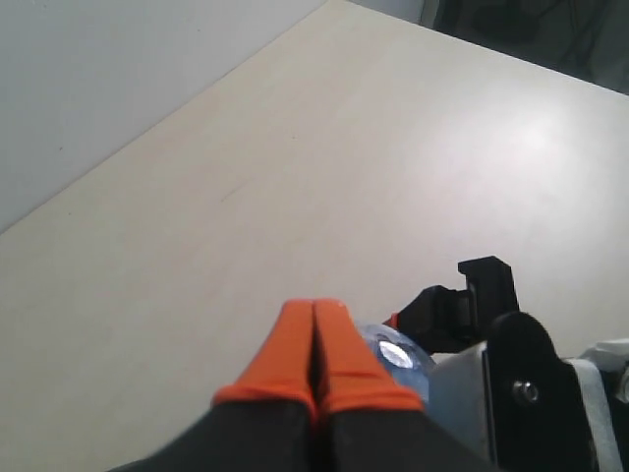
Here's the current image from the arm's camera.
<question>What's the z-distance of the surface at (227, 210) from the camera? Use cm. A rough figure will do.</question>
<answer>44 cm</answer>
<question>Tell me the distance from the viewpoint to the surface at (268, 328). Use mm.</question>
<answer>376 mm</answer>
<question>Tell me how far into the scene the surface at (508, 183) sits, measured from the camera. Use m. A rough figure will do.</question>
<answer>0.49 m</answer>
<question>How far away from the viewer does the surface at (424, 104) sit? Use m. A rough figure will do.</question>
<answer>0.55 m</answer>
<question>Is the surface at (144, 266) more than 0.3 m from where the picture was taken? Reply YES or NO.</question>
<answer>YES</answer>
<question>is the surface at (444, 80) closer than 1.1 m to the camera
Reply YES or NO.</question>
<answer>YES</answer>
